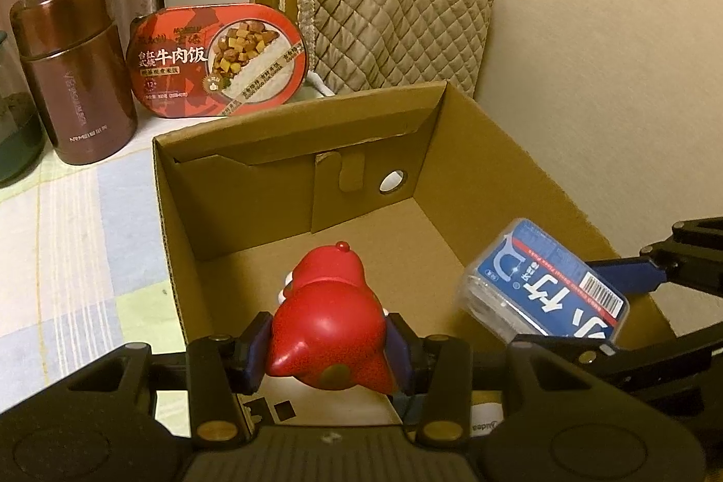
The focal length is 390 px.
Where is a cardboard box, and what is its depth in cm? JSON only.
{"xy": [259, 189], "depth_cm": 26.5}
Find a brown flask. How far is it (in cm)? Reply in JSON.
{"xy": [64, 28], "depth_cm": 25.8}
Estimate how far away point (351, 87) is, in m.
0.548
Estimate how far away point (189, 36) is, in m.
0.362
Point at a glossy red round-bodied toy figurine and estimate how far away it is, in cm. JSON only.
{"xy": [330, 324], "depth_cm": 13.0}
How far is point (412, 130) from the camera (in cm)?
27.8
